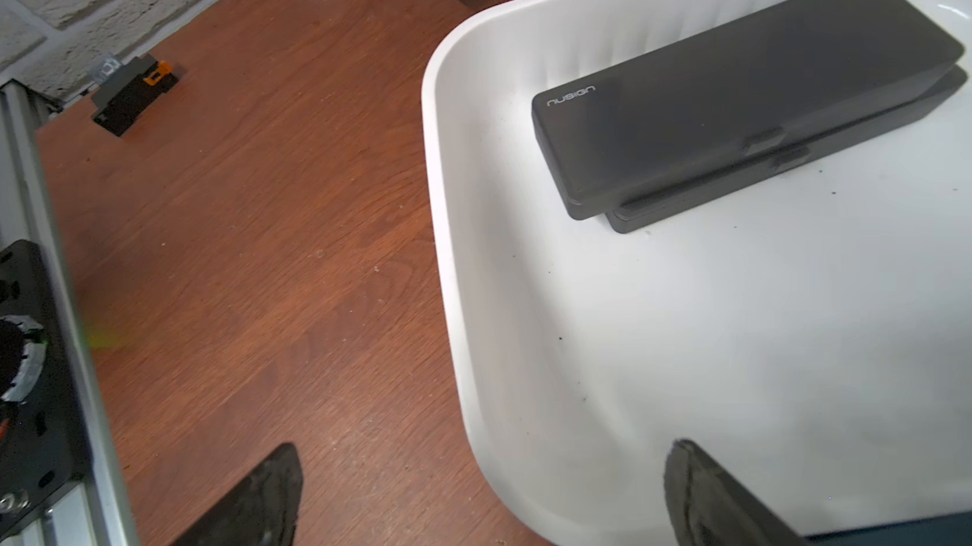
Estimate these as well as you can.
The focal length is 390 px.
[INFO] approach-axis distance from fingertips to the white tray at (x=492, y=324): 8.4cm
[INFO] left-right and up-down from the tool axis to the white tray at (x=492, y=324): right 0.1cm / down 2.4cm
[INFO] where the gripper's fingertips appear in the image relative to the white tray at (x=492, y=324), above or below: below
